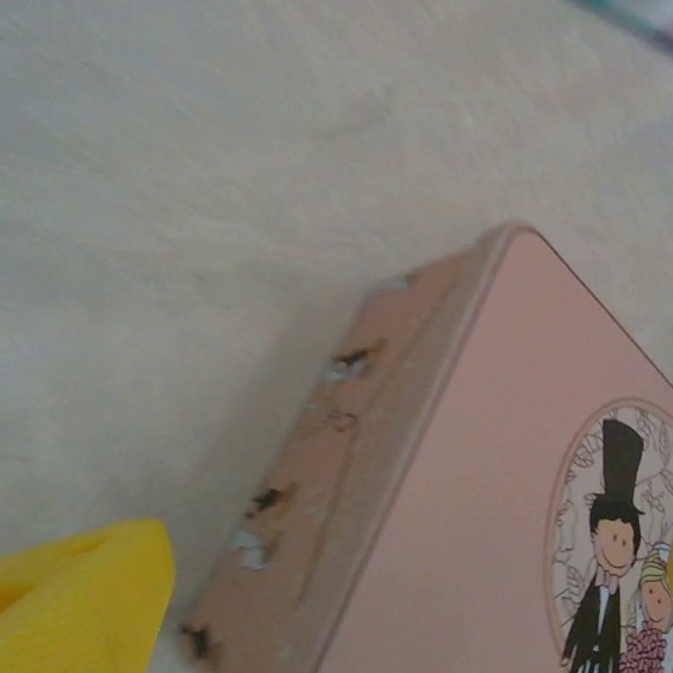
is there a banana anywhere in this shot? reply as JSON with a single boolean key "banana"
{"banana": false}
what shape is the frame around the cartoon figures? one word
Oval
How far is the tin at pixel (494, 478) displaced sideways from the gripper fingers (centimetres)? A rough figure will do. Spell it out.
two centimetres right
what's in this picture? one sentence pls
A pink box with a cartoon couple on it and worn, chipped patches along its side sits on a pale surface, with a yellow gripper finger at the lower left.
